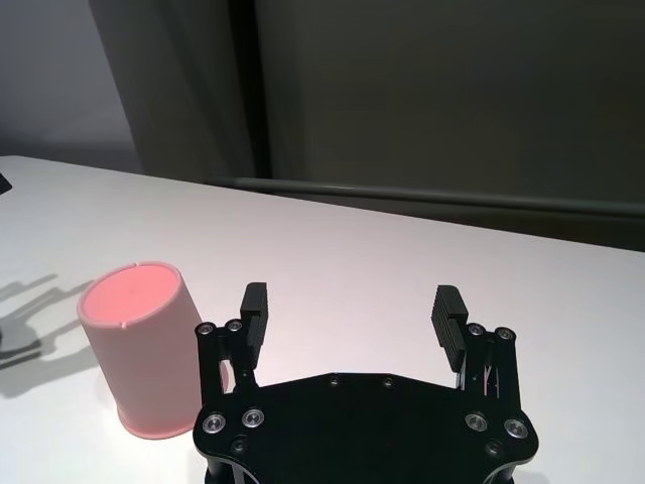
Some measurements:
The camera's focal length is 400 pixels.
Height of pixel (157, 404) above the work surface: 3 centimeters
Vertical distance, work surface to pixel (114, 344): 8 centimeters
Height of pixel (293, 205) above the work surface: 0 centimeters
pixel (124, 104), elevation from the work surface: 8 centimeters
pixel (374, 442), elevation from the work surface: 12 centimeters
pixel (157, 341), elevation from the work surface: 7 centimeters
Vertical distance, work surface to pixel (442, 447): 11 centimeters
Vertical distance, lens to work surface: 21 centimeters
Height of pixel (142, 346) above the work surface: 7 centimeters
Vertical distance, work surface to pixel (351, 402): 12 centimeters
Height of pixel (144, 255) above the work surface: 0 centimeters
